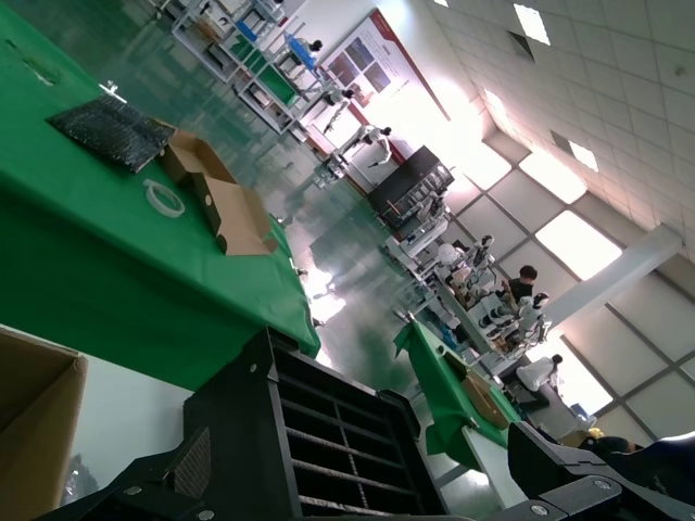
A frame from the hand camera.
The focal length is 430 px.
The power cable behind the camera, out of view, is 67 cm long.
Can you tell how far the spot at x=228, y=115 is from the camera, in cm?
The spot at x=228, y=115 appears at a camera distance of 563.5 cm.
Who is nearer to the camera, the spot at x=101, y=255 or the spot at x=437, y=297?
From the camera's viewpoint, the closer of the spot at x=101, y=255 and the spot at x=437, y=297 is the spot at x=101, y=255.
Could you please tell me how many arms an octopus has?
Eight arms.
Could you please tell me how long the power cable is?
The power cable is 67 cm long.
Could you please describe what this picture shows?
It is a tilted view of a bright workshop or lab with cloth-covered tables, cardboard boxes, robots and a few people in the background, and black gripper parts in the foreground.
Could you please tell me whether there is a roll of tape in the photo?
Yes, there is a roll of pale tape.
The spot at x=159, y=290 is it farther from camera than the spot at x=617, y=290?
no
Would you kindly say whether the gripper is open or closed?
It looks open.
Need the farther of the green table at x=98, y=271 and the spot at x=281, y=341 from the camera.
Of the green table at x=98, y=271 and the spot at x=281, y=341, the one with the larger depth is the green table at x=98, y=271.
